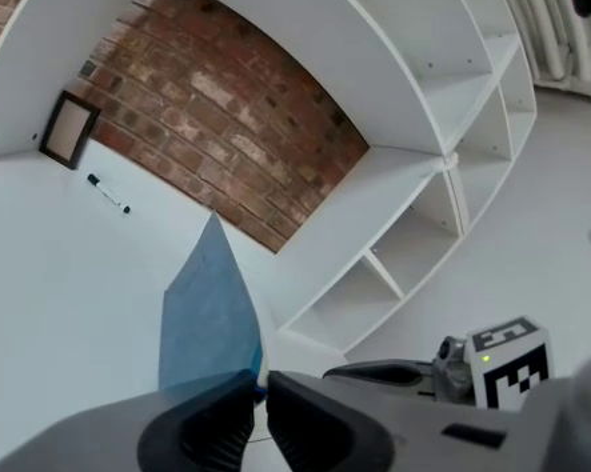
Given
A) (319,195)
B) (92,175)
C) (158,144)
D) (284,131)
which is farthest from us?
(319,195)

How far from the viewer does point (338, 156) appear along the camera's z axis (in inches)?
24.62

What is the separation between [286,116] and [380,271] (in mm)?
460

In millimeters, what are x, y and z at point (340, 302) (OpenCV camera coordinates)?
(160, 221, 667)

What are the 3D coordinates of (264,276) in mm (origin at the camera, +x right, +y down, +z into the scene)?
(-88, 118, 573)

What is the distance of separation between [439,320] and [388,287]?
374 mm

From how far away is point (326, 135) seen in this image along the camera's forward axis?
0.585 metres

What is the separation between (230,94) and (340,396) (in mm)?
603

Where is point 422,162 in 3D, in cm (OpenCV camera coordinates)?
(26.8, -16.1, 40.3)

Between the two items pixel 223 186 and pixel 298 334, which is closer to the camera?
pixel 298 334

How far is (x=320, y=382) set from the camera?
81mm

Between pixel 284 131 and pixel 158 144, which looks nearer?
pixel 158 144

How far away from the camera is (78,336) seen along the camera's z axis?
0.353ft

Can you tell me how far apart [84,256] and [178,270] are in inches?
6.40

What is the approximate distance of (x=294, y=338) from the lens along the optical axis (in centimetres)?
43.1

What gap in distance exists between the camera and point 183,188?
499 mm

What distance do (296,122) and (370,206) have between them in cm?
30.8

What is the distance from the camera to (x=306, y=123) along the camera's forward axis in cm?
55.1

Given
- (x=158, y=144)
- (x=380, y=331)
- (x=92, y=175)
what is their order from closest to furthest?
1. (x=92, y=175)
2. (x=158, y=144)
3. (x=380, y=331)

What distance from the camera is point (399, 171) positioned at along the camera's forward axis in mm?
437

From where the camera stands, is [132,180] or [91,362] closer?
[91,362]

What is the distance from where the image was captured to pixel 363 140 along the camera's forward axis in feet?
2.072

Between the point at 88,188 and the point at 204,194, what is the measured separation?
0.292 metres
